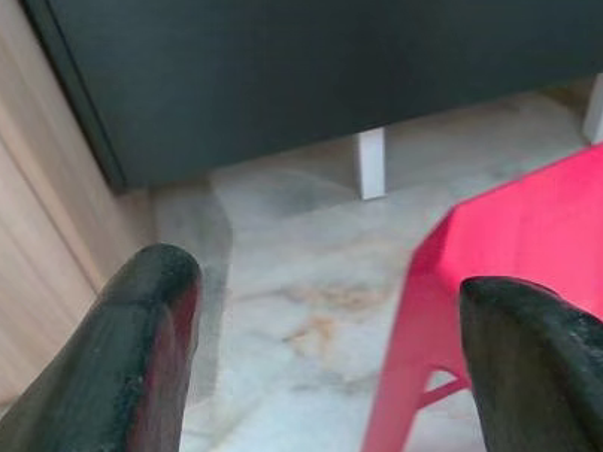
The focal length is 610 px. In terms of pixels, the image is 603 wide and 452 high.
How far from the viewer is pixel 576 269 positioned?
322 millimetres

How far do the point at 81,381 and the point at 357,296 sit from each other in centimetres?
81.2

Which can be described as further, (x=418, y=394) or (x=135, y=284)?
(x=418, y=394)

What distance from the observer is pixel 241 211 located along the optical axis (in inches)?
39.67

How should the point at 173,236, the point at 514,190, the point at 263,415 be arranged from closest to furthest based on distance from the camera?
the point at 514,190, the point at 263,415, the point at 173,236

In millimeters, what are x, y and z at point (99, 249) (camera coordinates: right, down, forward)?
(-207, 25, 614)

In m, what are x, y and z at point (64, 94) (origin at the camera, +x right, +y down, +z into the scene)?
(-0.249, -0.138, 0.635)

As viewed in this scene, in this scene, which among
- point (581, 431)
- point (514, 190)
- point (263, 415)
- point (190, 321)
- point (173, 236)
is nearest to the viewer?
point (581, 431)

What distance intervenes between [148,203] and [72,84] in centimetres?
34.7

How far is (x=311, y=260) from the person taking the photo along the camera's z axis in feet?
3.005

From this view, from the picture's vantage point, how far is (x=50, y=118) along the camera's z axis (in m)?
0.561

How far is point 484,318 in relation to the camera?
0.094 meters

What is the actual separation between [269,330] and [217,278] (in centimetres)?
13.0

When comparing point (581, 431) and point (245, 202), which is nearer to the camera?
point (581, 431)

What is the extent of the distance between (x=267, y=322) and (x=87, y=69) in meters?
0.411

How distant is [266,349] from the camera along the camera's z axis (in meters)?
0.818

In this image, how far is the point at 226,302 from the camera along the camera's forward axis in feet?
2.887

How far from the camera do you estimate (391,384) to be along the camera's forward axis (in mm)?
466

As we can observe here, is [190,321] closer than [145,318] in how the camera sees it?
No

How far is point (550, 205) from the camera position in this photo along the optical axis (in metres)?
0.359

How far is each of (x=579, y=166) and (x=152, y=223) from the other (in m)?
0.699

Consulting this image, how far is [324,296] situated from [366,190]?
0.667ft

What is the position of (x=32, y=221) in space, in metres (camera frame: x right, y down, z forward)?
(-0.239, -0.004, 0.529)
